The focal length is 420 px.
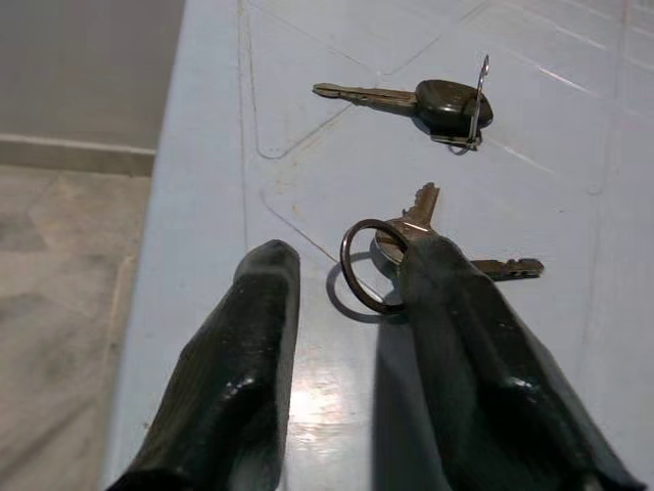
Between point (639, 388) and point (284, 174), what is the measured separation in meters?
0.120

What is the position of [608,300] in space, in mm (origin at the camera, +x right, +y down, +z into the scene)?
(90, 20, 129)

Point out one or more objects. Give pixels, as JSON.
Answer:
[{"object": "ring", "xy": [382, 257]}]

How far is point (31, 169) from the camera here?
104.2cm

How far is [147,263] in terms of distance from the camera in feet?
0.349

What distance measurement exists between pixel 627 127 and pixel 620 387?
0.151 metres

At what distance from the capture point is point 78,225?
0.964 meters

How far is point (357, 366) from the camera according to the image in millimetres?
101

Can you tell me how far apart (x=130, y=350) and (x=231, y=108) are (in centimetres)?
9.6

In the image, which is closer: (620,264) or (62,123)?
(620,264)

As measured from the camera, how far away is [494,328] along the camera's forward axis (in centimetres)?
6.4

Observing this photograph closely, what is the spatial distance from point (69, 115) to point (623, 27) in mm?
1059

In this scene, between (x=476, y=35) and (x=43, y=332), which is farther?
(x=43, y=332)

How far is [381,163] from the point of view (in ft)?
0.495

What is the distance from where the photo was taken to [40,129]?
986mm

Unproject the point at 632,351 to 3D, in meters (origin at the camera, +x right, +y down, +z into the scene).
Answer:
(0.090, 0.033, 0.119)

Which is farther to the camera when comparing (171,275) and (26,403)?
(26,403)

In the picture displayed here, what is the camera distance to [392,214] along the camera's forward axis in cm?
13.4
